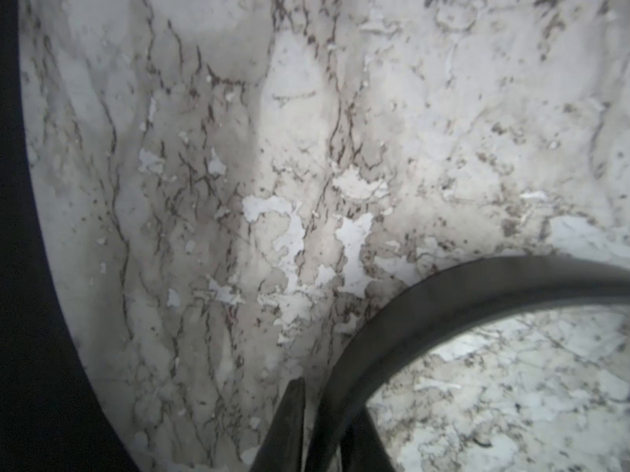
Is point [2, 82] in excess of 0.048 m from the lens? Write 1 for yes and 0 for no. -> 1
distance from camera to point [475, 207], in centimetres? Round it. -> 9 cm.
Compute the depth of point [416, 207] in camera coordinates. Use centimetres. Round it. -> 9 cm.
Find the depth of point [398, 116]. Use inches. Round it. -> 3 in.
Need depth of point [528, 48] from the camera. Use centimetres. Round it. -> 8 cm.
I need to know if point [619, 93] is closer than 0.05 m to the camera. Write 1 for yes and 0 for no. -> 0
